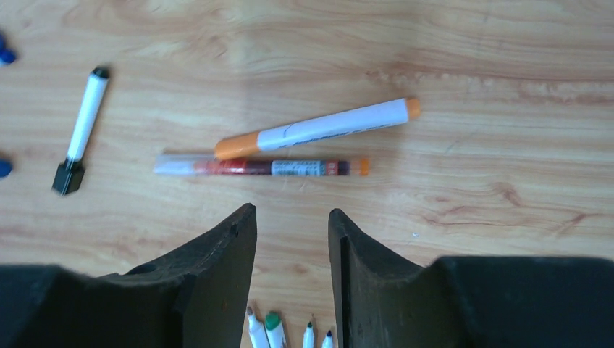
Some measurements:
The pen at (69, 174) is on the left or the right of the end effector? Left
How far is it, along the gripper's heading, from the fingertips to the pen at (69, 174)? 5.9 centimetres
